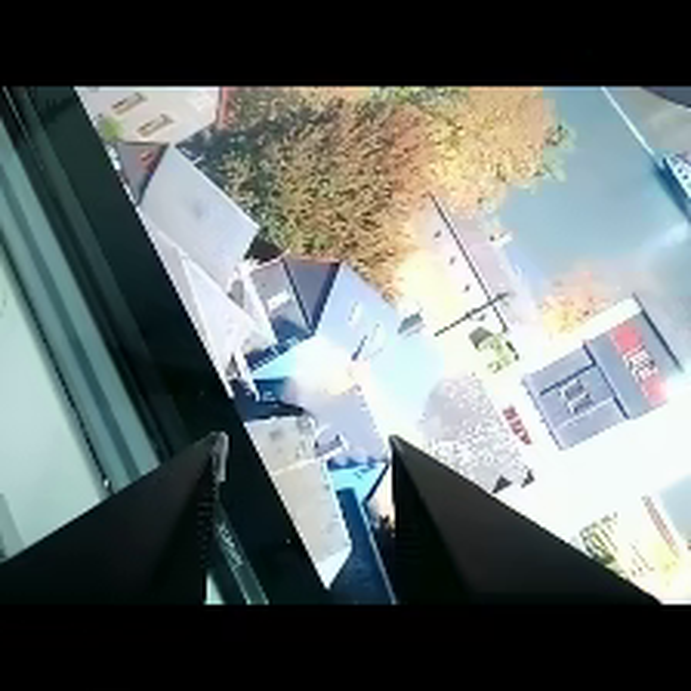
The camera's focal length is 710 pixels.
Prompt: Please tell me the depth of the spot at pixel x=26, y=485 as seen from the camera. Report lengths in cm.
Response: Roughly 46.2 centimeters

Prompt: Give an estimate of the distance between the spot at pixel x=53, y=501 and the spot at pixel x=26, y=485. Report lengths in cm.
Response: Roughly 2.4 centimeters

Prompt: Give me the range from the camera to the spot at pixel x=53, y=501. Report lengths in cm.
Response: Roughly 45.5 centimeters

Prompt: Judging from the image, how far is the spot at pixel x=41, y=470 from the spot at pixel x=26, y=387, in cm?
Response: Roughly 5.9 centimeters

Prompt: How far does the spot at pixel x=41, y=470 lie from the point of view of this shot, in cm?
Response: Roughly 45.8 centimeters

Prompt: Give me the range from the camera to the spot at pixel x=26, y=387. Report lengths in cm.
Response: Roughly 47.4 centimeters

